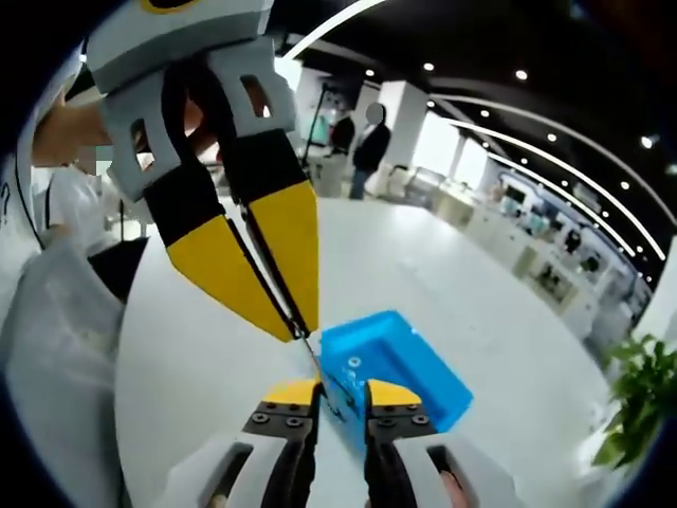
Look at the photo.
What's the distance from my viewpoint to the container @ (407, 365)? The container @ (407, 365) sits about 28.4 cm away.
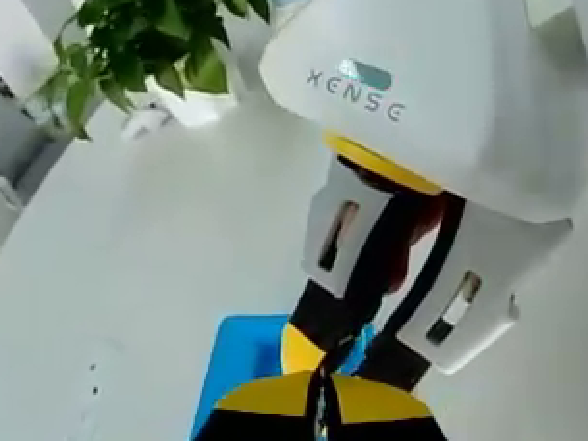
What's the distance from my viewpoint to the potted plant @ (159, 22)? The potted plant @ (159, 22) sits about 42.1 cm away.
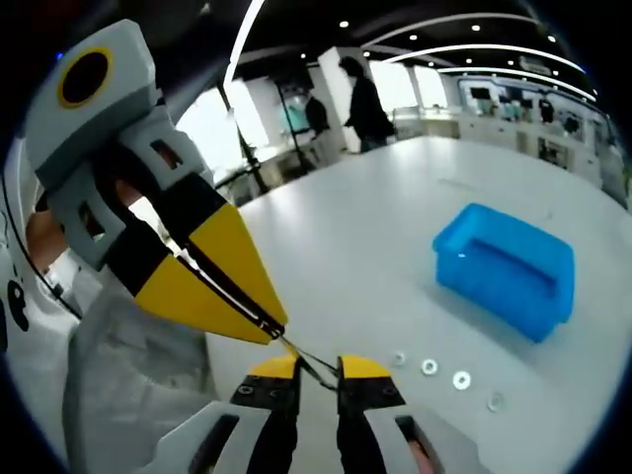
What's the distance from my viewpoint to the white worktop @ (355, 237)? The white worktop @ (355, 237) sits about 33.7 cm away.
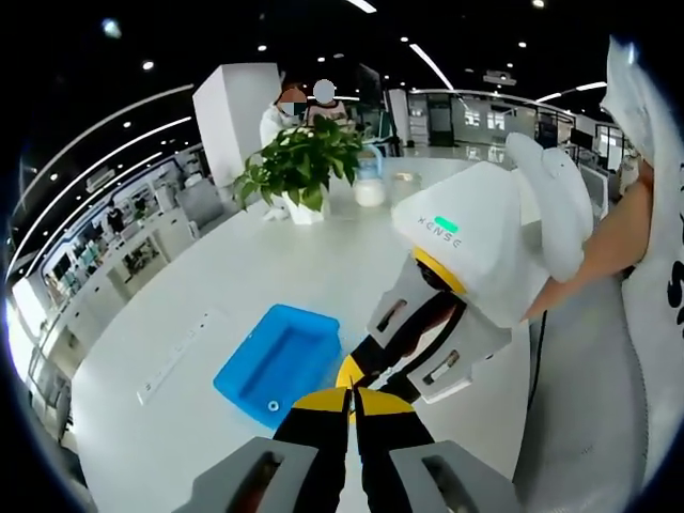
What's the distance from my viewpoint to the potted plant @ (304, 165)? The potted plant @ (304, 165) sits about 48.3 cm away.
